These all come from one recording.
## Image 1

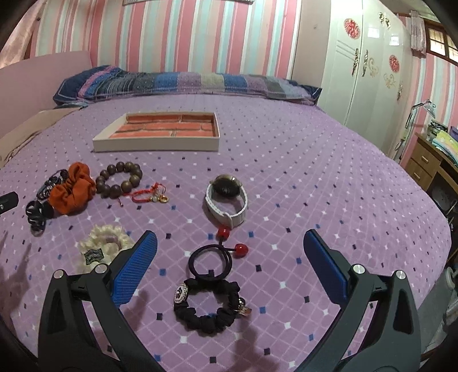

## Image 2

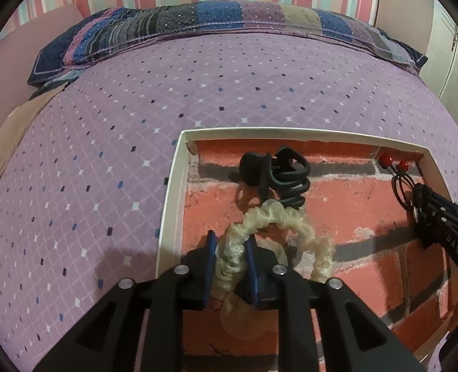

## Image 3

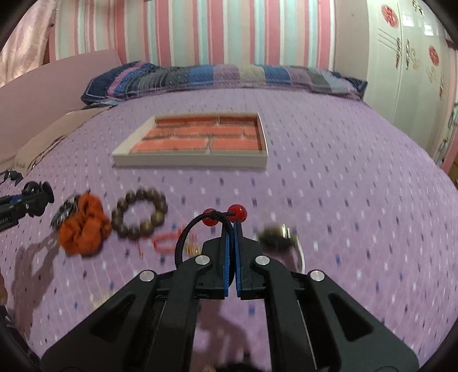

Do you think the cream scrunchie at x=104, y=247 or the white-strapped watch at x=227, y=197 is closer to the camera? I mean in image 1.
the cream scrunchie
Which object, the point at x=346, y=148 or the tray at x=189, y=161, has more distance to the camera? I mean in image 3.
the point at x=346, y=148
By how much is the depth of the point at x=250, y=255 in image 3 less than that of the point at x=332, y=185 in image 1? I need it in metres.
0.252 m
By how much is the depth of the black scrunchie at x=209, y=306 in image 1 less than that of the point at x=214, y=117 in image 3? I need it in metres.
0.357 m
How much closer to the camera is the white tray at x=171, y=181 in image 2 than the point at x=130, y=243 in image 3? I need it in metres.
0.075 m
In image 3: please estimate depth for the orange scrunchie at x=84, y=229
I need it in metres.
around 0.167 m
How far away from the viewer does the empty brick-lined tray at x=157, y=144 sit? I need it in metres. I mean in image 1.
around 0.377 m
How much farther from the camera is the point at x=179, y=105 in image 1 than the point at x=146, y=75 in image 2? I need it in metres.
0.435 m
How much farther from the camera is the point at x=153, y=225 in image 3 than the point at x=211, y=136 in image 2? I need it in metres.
0.062 m
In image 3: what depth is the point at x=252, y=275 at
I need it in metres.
around 0.071 m
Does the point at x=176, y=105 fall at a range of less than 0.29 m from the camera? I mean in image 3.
no
